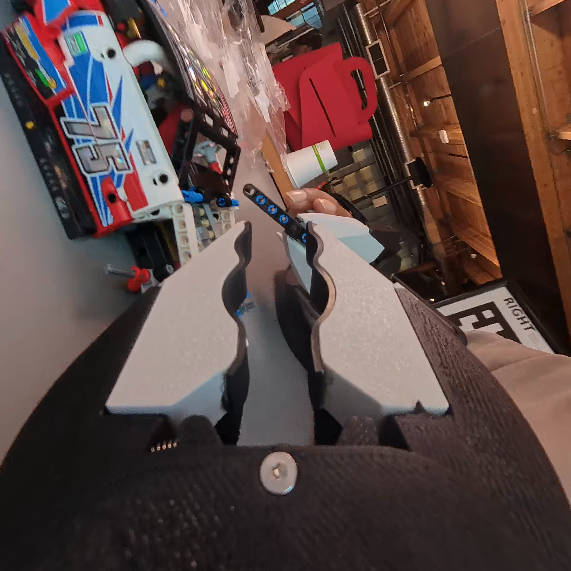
Comparing point x=144, y=324 and point x=465, y=122, the more distant object is point x=465, y=122.
Point x=485, y=134 lies at roughly 13 feet from the camera.
From where the picture was taken, point x=560, y=158 is about 12 feet away.
The segment joining point x=465, y=122 and point x=144, y=324 has a length of 17 feet.
In the comparison between point x=244, y=204 and point x=516, y=263, the closer to the camera is point x=244, y=204.
